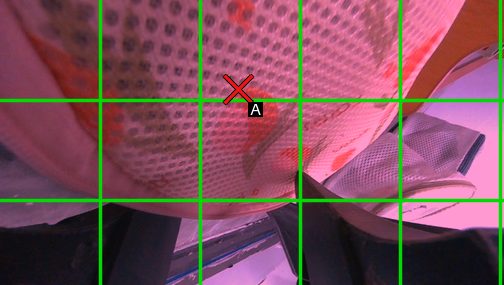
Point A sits 8.5 centimetres from the gripper's fingertips.
